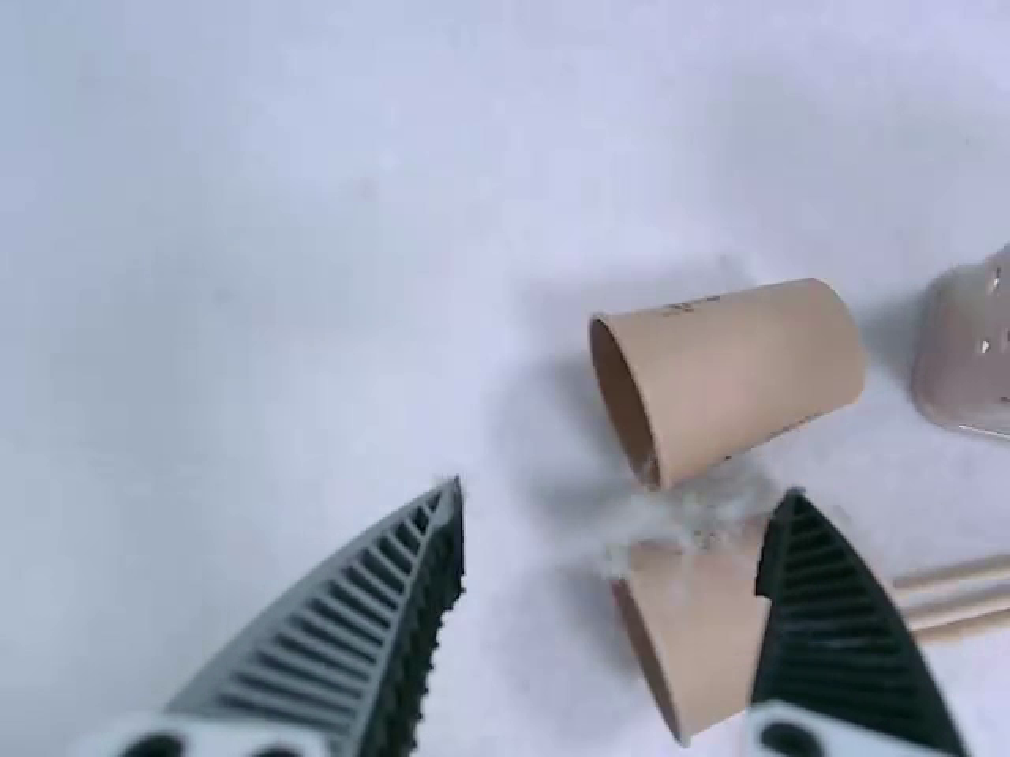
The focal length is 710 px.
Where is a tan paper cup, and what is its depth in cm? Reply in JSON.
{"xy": [703, 379], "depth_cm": 24.9}
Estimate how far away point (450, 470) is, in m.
0.325
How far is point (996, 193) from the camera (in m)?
0.316
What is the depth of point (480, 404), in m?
0.328
